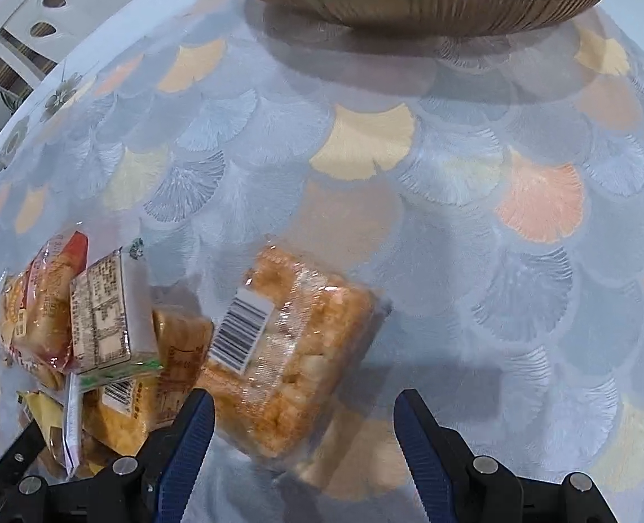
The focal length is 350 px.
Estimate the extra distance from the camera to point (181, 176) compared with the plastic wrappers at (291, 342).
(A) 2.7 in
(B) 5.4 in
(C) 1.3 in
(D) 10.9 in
A
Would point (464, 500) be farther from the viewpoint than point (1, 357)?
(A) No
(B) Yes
A
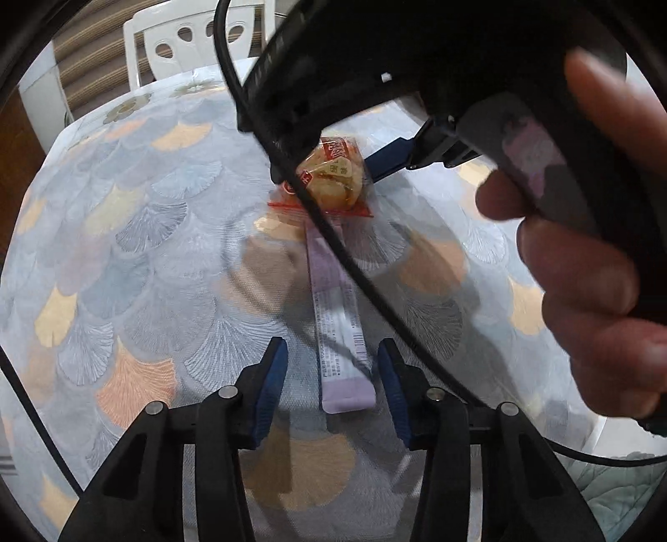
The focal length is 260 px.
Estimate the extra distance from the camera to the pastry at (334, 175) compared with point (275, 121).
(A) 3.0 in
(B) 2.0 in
B
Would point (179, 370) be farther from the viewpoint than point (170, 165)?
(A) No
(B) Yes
A
